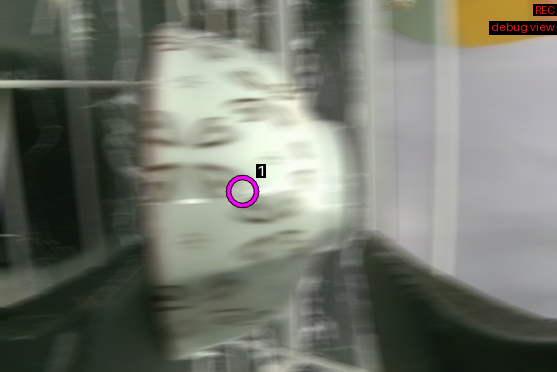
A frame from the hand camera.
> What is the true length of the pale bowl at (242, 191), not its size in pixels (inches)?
3.4 in
